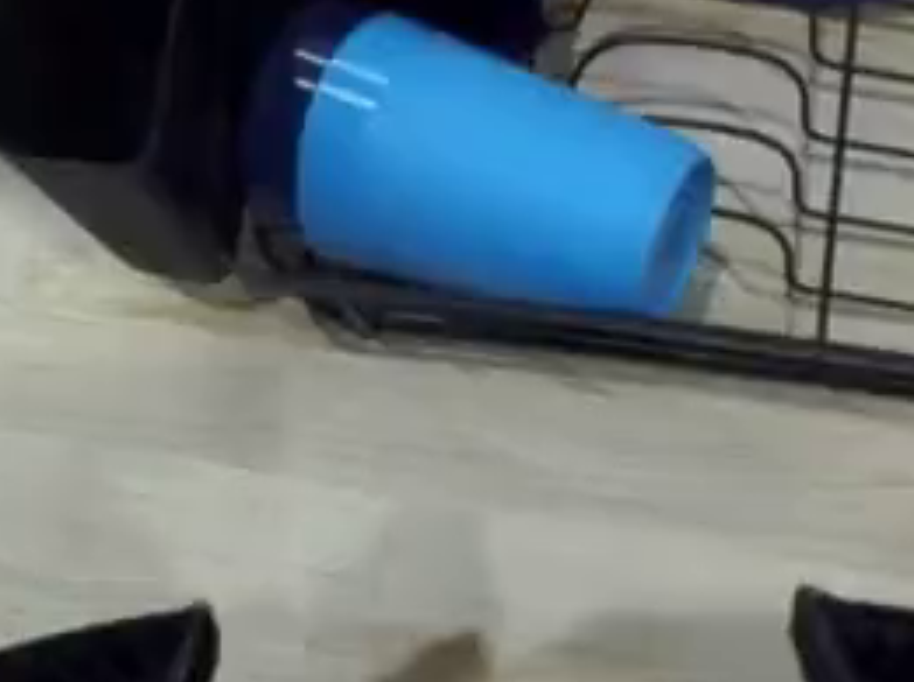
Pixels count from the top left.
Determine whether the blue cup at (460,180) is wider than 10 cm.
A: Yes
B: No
B
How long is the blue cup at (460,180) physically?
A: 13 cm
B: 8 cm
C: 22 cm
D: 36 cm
A
